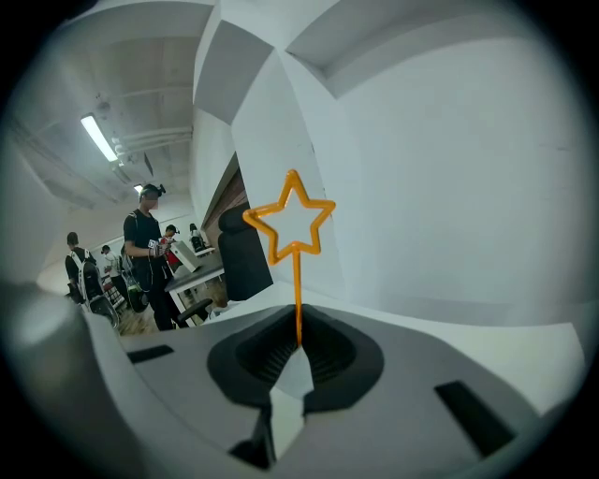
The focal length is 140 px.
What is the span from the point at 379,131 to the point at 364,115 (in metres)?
0.039

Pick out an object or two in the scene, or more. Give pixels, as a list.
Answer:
- thin orange star stick [297, 270]

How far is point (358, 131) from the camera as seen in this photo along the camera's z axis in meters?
0.196

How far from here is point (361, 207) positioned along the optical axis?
9.52 inches

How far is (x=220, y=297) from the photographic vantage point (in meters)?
2.075

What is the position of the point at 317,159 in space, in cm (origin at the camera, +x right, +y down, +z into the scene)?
(3.7, -16.0, 26.8)

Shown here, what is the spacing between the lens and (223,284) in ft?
8.523

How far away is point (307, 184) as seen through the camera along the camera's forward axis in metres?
0.303

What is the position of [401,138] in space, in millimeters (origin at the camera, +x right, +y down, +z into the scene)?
(150, -145, 155)

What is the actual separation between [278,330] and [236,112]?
73.1 cm

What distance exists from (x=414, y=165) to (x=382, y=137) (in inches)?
2.59

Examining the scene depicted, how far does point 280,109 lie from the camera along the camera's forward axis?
285mm

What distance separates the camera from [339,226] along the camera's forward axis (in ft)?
0.947

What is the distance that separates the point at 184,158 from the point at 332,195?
4.089 metres

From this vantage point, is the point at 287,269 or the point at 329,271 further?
the point at 287,269

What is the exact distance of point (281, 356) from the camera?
0.261ft

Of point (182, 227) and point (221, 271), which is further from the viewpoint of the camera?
point (182, 227)

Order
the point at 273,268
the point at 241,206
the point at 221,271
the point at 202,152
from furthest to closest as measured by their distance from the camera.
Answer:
the point at 202,152 → the point at 221,271 → the point at 241,206 → the point at 273,268
